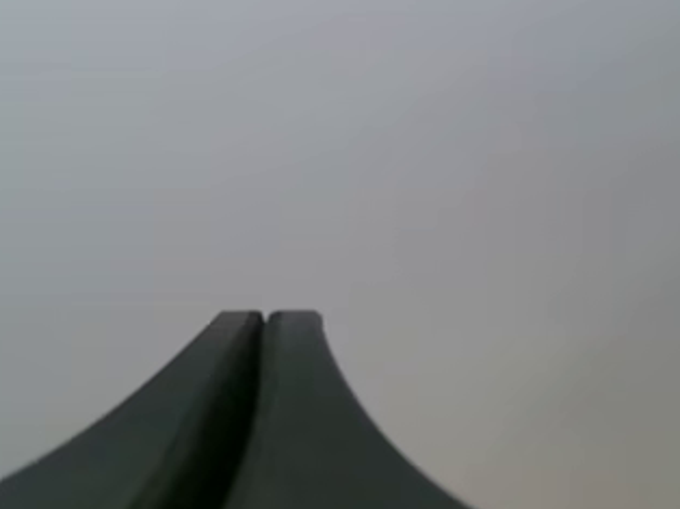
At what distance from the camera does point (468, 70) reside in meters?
0.480

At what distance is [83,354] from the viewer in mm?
544

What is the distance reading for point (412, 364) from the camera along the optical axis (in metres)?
0.542

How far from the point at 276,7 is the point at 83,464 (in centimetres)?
42.5

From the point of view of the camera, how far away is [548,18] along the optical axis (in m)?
0.469

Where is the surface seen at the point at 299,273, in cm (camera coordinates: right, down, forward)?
(-2.4, 1.1, 52.4)

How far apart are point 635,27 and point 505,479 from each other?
299 millimetres

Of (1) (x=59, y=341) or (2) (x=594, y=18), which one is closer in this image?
(2) (x=594, y=18)

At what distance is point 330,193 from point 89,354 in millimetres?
184

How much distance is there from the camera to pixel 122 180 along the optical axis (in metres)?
0.506

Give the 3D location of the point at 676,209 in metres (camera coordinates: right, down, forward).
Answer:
(0.203, -0.027, 0.503)

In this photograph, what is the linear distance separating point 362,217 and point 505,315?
109mm

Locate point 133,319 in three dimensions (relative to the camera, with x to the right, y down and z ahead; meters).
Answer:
(-0.128, 0.039, 0.536)

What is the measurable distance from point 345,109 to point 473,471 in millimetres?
251

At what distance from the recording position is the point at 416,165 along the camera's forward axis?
1.639 feet

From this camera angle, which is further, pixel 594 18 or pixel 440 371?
pixel 440 371

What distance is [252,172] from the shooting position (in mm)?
504

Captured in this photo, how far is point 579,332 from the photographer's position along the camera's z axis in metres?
0.530

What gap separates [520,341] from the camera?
1.751 ft

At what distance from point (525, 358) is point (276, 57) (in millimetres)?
242
